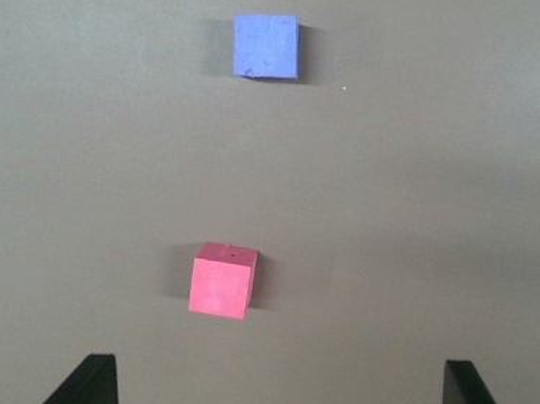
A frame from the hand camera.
Question: Width of the pinkish-red cube at (225, 281) please.
(1) 6.6 cm
(2) 9.5 cm
Answer: (1)

Question: Say how far the purple-blue cube at (265, 46) is from the pinkish-red cube at (225, 281).
(1) 43.2 cm
(2) 13.8 cm
(3) 7.8 cm
(4) 24.4 cm
Answer: (4)

